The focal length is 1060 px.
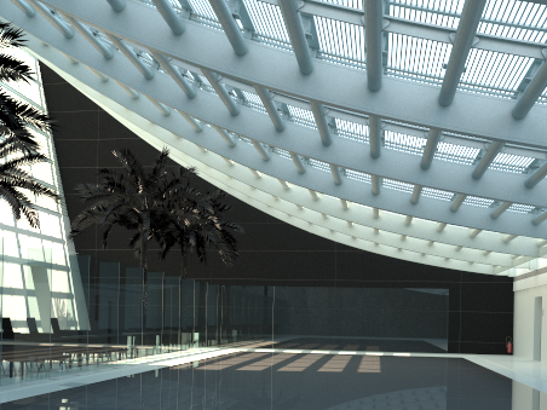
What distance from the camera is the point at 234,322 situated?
146ft

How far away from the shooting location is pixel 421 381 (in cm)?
2409

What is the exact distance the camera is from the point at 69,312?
72.6 ft

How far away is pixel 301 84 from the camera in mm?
15007

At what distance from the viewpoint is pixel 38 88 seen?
46.7m

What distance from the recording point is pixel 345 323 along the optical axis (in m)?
44.0

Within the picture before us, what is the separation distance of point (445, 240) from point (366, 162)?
12.4 meters

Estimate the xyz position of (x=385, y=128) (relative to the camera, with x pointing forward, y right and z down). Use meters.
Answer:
(18.01, 1.81, -1.22)

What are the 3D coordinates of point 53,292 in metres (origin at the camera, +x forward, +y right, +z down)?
(21.03, -4.44, 1.75)

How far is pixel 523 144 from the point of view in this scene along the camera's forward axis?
1475 centimetres

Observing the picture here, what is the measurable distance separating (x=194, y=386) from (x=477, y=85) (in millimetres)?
8456

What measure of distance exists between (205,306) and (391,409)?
24.3m

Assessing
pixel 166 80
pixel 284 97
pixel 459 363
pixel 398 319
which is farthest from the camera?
pixel 398 319

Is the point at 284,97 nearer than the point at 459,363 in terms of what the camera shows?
Yes

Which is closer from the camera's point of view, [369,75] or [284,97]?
[369,75]

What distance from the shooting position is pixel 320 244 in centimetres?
4574

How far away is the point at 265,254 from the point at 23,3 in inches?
1020

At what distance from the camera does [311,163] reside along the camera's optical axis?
2726 cm

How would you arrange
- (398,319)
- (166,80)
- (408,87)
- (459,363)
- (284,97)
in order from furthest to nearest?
1. (398,319)
2. (459,363)
3. (166,80)
4. (284,97)
5. (408,87)

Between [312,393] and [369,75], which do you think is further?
[312,393]

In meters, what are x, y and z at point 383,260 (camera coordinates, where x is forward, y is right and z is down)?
(45.40, 4.55, 2.40)

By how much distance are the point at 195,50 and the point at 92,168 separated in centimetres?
3262

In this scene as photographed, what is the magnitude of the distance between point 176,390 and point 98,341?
598 centimetres
